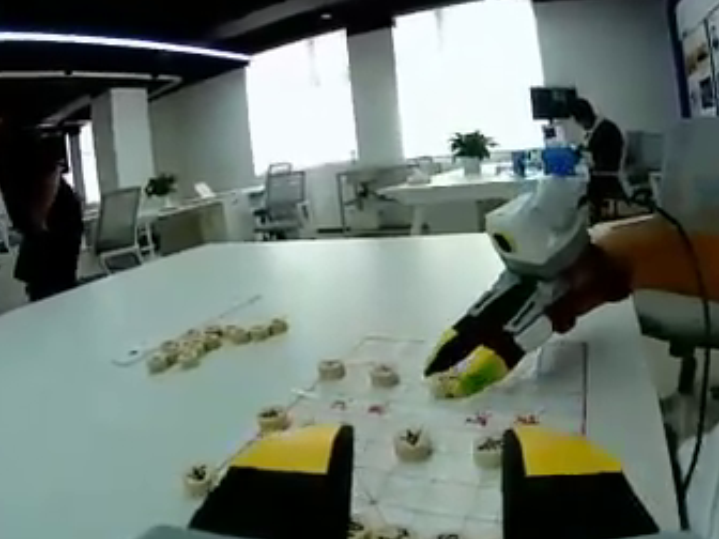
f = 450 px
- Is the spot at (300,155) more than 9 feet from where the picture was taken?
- yes
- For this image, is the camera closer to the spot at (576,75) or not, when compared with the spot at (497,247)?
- no
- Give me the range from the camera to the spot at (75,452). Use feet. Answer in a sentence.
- I'd estimate 1.1 feet.
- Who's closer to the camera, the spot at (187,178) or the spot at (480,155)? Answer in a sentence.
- The spot at (480,155) is closest.
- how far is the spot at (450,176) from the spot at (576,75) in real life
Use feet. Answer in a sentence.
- That's roughly 8.1 feet.
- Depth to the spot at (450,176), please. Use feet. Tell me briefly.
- Around 9.5 feet.
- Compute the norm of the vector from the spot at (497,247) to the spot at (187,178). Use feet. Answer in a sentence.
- The distance is about 22.3 feet.
